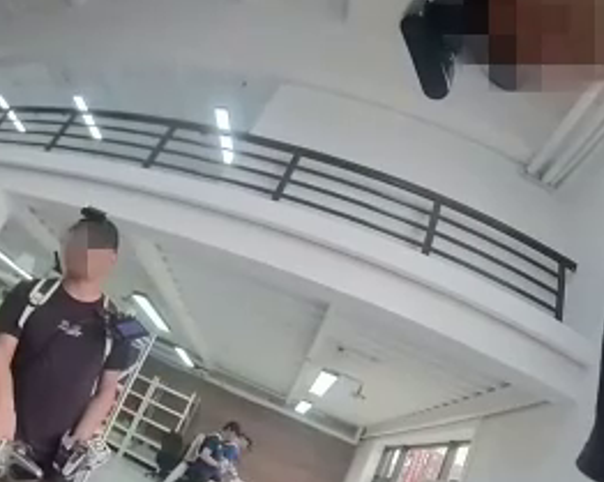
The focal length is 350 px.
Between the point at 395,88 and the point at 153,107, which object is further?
the point at 153,107

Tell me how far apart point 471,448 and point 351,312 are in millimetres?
2090

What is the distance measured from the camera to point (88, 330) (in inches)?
41.61

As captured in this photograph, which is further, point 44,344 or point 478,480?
point 478,480

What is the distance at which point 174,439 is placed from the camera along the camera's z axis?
4.271 m

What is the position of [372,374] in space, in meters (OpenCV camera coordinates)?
(0.924, 1.594, 4.167)

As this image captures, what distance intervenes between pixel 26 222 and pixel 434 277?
4019 mm

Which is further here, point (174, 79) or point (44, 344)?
point (174, 79)

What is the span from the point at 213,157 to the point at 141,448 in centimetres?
418.7

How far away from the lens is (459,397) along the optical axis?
3.765m

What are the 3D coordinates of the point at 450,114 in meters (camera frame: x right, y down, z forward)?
(1.624, -1.433, 4.014)

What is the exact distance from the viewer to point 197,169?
316.8 centimetres

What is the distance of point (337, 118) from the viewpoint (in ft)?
12.590

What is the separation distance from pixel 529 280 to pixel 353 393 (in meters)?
2.186

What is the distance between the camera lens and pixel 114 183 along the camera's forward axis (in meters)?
2.698

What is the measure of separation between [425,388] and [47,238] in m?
4.895

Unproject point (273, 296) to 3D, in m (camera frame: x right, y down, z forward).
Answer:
(-0.288, 0.560, 3.623)

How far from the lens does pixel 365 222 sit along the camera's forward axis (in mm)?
2983

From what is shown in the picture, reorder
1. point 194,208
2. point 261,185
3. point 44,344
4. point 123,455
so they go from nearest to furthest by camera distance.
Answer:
point 44,344 → point 194,208 → point 261,185 → point 123,455

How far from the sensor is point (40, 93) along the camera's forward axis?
16.451 feet

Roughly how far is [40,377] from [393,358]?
3.420 m

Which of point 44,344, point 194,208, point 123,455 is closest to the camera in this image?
point 44,344

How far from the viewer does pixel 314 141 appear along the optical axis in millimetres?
3547
